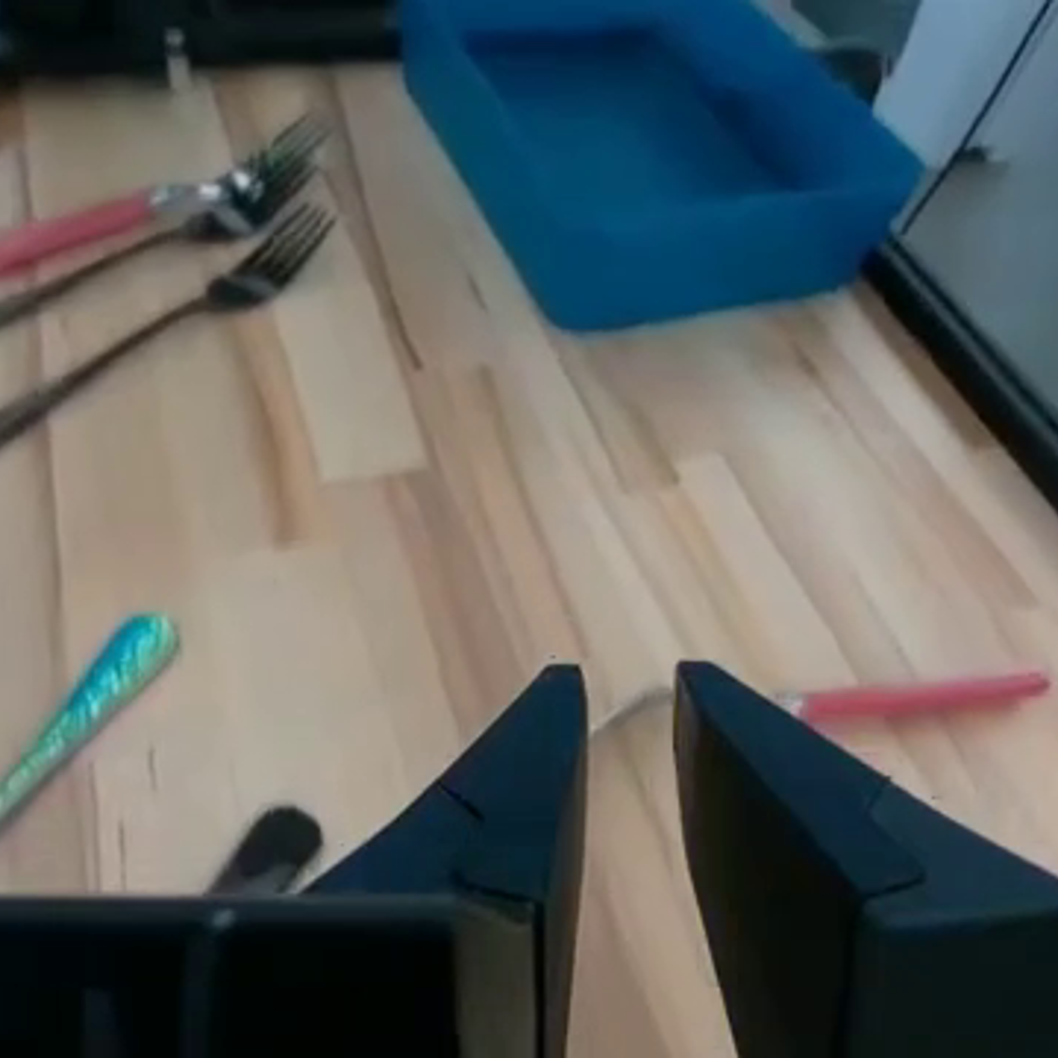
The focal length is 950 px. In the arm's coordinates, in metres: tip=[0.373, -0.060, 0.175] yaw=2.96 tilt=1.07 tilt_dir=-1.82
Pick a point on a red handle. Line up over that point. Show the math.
Red handle: at (16, 248)
Going straight down, the gripper lands at: (496, 1054)
Gap right in the picture ≈ -0.220 m
Gap up in the picture ≈ 0.294 m
Picture right, in the arm's axes = (cos(yaw), sin(yaw)) = (cos(2.96), sin(2.96)) = (-0.984, 0.181)
Picture up, in the arm's axes = (-sin(yaw), cos(yaw)) = (-0.181, -0.984)
Move = gap right × picture right + gap up × picture up = -0.220 × (-0.984, 0.181) + 0.294 × (-0.181, -0.984) = (0.163, -0.329) m
Goal = tip + move = (0.373, -0.060) + (0.163, -0.329) = (0.536, -0.389) m
Distance to move = √(0.163² + (-0.329)²) = 0.367 m
Lined up before moving (within 0.02 m)? 0.367 ≥ 0.02, so no
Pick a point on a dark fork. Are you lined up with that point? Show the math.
Dark fork: at (265, 274)
Going straight down, the gripper lands at: (496, 1054)
Gap right in the picture ≈ -0.116 m
Gap up in the picture ≈ 0.300 m
Picture right, in the arm's axes = (cos(yaw), sin(yaw)) = (cos(2.96), sin(2.96)) = (-0.984, 0.181)
Picture up, in the arm's axes = (-sin(yaw), cos(yaw)) = (-0.181, -0.984)
Move = gap right × picture right + gap up × picture up = -0.116 × (-0.984, 0.181) + 0.300 × (-0.181, -0.984) = (0.060, -0.316) m
Goal = tip + move = (0.373, -0.060) + (0.060, -0.316) = (0.433, -0.376) m
Distance to move = √(0.060² + (-0.316)²) = 0.322 m
Lined up (within 0.02 m)? 0.322 ≥ 0.02, so no
